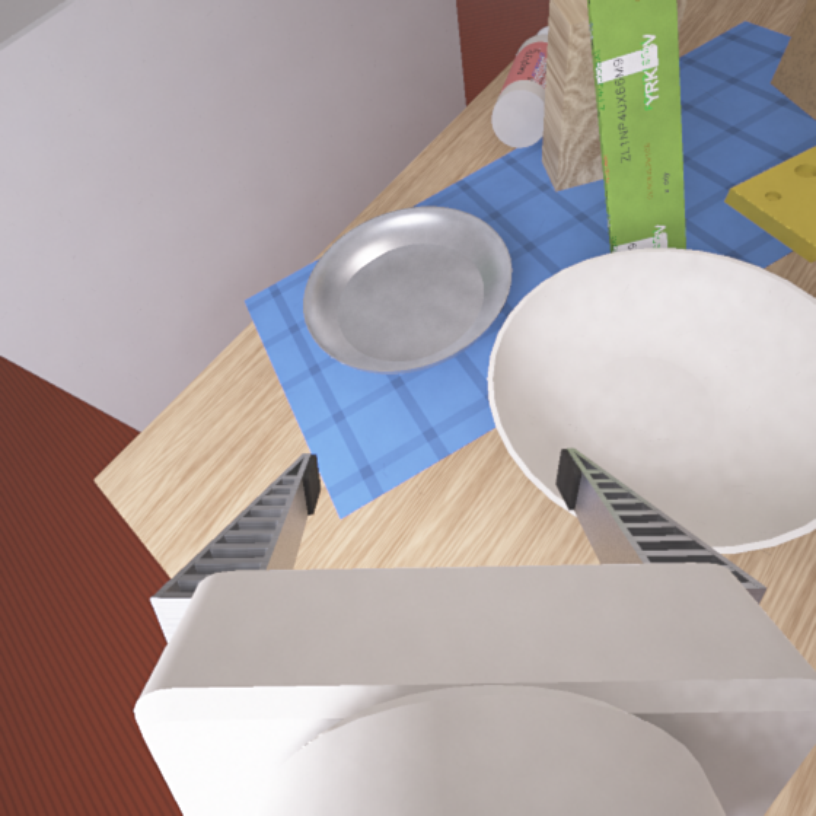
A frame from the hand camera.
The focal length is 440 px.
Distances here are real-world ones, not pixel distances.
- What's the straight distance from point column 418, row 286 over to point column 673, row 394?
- 20.8cm
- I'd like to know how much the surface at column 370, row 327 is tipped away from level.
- 0°
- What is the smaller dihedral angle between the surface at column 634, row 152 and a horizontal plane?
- 48°
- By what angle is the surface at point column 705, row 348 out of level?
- 27°
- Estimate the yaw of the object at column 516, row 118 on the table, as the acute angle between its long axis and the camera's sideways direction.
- 70°
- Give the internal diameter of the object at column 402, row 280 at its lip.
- 16.7cm
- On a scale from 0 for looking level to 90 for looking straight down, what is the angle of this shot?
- 60°
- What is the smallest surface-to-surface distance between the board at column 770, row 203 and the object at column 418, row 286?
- 17.5cm
